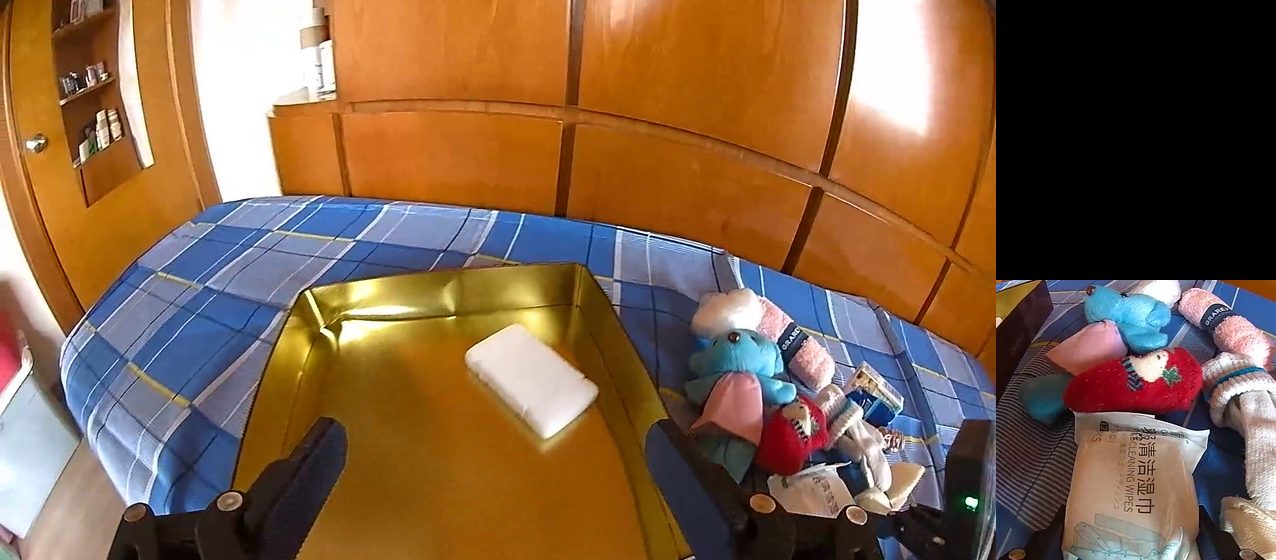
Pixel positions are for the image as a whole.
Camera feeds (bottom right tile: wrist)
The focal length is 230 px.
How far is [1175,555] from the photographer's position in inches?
3.44

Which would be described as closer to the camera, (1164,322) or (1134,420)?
(1134,420)

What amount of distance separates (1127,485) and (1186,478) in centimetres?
3.0

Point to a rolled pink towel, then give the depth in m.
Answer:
(1226,326), 0.191 m

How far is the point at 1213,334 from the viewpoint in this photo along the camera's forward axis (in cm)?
21.1

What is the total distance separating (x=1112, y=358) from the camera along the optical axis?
6.83 inches

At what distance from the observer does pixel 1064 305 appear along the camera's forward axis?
307mm

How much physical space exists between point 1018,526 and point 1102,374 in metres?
0.111

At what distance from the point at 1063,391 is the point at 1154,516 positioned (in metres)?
0.110

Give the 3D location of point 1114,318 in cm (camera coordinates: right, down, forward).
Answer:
(-1.8, -8.5, 18.0)

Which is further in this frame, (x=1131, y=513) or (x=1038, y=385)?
(x=1038, y=385)

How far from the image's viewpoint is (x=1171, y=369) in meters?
0.147

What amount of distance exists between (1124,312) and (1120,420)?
3.96 inches

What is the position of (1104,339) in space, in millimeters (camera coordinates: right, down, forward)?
(-25, -64, 174)

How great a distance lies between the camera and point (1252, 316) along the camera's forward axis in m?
0.272

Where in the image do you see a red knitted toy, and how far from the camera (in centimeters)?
(1136,384), 14.2 centimeters

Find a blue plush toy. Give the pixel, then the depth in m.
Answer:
(1133, 317), 0.178 m

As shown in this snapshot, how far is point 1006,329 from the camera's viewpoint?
19.0 centimetres

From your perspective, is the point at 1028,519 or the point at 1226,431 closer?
the point at 1028,519

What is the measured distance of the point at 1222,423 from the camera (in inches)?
6.03
